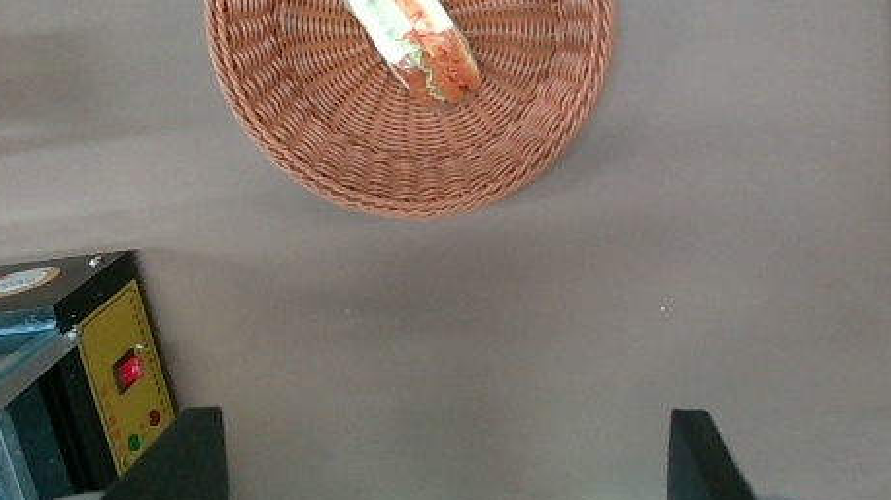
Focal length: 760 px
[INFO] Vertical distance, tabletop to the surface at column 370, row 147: 2 centimeters
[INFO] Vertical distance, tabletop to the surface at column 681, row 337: 0 centimeters
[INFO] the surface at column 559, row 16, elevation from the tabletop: 2 centimeters
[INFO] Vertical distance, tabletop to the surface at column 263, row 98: 4 centimeters
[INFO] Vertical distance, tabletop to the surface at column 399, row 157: 2 centimeters
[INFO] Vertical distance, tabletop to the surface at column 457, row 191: 5 centimeters
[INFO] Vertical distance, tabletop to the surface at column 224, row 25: 6 centimeters
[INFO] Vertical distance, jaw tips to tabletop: 46 centimeters
